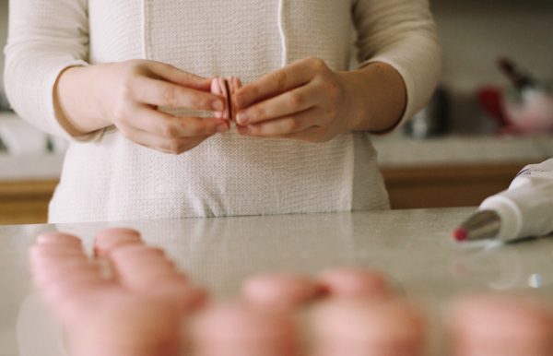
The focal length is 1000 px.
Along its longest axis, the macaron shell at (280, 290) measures 4 cm.
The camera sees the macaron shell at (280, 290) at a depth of 54 cm.
